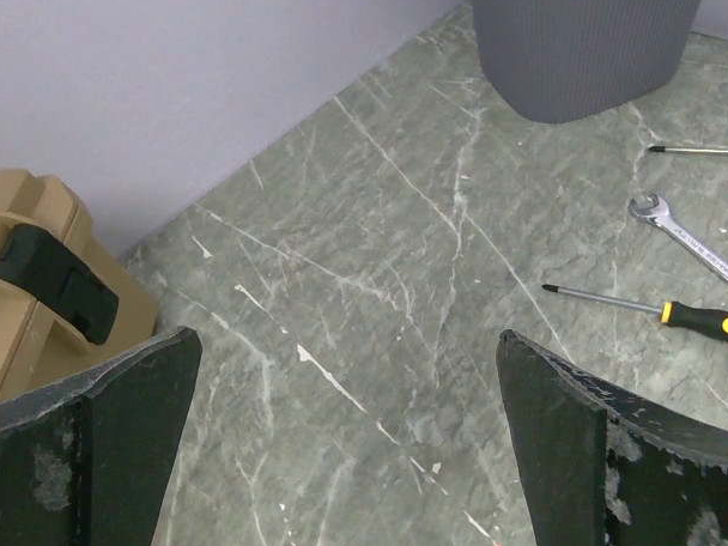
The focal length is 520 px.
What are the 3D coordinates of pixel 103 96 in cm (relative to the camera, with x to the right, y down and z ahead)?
(-27.4, -18.6, 54.4)

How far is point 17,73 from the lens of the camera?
48.6 cm

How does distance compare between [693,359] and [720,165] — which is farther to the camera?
[720,165]

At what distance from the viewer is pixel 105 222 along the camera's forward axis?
609mm

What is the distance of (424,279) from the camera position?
1.669 ft

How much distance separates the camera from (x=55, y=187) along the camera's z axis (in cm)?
42.1

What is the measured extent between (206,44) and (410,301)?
37.1 cm

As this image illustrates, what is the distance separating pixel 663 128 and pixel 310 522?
52.3 cm

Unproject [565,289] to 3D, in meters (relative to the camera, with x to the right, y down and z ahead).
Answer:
(0.181, 0.015, 0.462)

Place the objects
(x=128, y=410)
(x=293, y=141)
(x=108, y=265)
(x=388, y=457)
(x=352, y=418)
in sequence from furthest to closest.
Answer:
(x=293, y=141) → (x=108, y=265) → (x=352, y=418) → (x=388, y=457) → (x=128, y=410)

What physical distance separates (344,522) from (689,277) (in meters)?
0.356

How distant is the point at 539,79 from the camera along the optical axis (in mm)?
553

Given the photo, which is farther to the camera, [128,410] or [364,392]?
[364,392]

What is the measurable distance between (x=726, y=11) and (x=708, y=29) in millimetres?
28

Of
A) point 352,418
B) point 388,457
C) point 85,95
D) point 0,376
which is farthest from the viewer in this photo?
point 85,95

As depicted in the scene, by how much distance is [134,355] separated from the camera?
11.6 cm

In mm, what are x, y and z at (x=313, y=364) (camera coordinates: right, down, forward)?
(-47, 86, 484)

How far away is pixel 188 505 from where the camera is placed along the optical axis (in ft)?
1.424

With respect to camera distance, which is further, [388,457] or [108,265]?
[108,265]

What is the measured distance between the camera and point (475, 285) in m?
0.491

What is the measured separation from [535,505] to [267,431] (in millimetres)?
374

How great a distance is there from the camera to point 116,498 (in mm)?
102

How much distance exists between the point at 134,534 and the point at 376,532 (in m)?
0.316
